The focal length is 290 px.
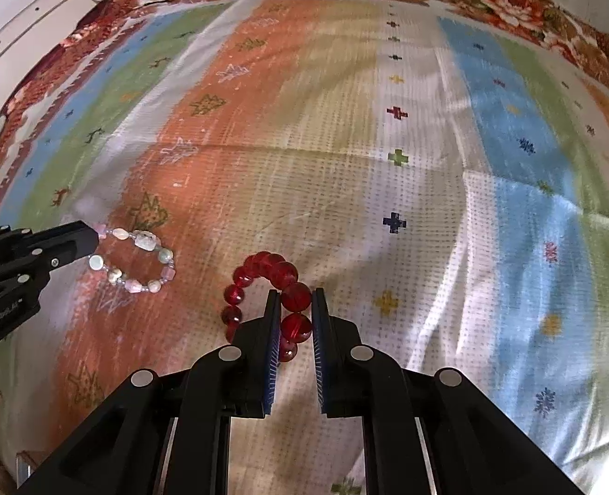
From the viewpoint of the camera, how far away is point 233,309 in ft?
0.552

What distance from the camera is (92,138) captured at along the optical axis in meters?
0.257

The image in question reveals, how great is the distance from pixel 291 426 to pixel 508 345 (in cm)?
15.0

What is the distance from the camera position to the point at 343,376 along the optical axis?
7.1 cm

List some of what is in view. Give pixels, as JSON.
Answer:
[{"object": "red bead bracelet", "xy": [255, 281]}]

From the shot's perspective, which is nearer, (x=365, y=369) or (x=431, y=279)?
(x=365, y=369)

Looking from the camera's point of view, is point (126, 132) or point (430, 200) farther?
point (126, 132)

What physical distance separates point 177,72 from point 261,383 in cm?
38.2

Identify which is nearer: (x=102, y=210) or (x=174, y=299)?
(x=174, y=299)

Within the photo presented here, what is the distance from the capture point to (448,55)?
280 mm

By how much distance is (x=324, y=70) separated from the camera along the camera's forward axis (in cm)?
26.8

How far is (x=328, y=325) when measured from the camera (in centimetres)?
9.3

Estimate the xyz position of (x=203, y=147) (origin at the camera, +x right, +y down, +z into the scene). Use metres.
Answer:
(-0.090, -0.088, 0.233)

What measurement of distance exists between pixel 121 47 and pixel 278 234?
21.88 inches

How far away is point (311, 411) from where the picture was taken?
146 millimetres

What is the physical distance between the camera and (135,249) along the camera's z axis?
0.196 metres

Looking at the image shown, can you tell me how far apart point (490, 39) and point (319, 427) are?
0.586 meters

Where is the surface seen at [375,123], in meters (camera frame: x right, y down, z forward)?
(0.062, -0.107, 0.228)
